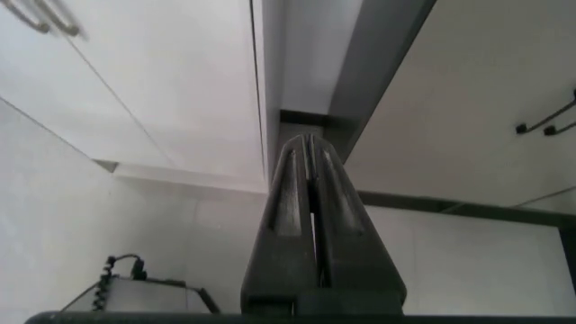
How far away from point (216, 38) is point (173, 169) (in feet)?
2.28

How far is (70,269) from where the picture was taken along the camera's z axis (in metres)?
0.92

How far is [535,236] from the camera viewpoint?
1066mm

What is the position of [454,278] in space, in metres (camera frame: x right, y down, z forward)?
(0.582, 0.411, 1.010)

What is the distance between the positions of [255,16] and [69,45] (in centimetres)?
32.3

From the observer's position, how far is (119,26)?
1.404 ft

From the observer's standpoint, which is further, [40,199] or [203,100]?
[40,199]

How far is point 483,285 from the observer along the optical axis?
101.2cm

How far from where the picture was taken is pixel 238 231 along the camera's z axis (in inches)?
38.88

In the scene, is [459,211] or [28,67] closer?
[28,67]

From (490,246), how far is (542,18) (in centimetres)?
93.6

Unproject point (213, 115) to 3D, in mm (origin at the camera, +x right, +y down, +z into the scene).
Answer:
(-164, -101, 666)

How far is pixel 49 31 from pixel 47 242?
774 mm

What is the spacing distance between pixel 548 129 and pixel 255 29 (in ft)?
2.08

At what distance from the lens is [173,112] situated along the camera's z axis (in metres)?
0.67

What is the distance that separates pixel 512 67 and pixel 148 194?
3.328ft

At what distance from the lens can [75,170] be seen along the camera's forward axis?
99.2 cm

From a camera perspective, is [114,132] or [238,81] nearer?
[238,81]

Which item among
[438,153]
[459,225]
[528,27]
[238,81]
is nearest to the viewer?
[528,27]

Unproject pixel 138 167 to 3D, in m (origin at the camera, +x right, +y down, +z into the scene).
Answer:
(-0.515, 0.026, 1.019)

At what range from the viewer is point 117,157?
1.02 metres

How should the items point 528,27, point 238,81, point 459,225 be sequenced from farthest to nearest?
1. point 459,225
2. point 238,81
3. point 528,27

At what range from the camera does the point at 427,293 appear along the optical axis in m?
0.99
